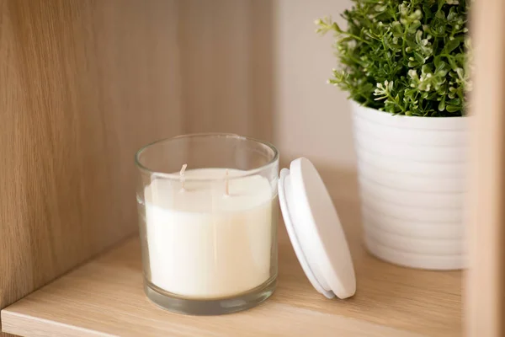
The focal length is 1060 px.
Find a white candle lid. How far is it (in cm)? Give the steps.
Pixel: (316, 230)
Endpoints: (292, 163), (341, 297)
Apparent size = √((341 - 292)² + (297 - 163)²) = 143 px
True size ≈ 9.3 cm
Depth = focal length · true size / apparent size = 1060 · 9.3 / 143 = 68.9 cm
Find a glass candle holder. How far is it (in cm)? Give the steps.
Pixel: (208, 221)
Endpoints: (206, 134), (209, 312)
Apparent size = √((209 - 206)² + (312 - 134)²) = 178 px
True size ≈ 11.5 cm
Depth = focal length · true size / apparent size = 1060 · 11.5 / 178 = 68.5 cm
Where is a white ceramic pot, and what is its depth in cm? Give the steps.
Pixel: (412, 186)
Endpoints: (399, 115), (429, 269)
Apparent size = √((429 - 399)² + (269 - 115)²) = 157 px
True size ≈ 10.7 cm
Depth = focal length · true size / apparent size = 1060 · 10.7 / 157 = 72.2 cm
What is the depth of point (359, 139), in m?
0.747
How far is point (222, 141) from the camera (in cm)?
75.6
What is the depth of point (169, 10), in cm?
82.4
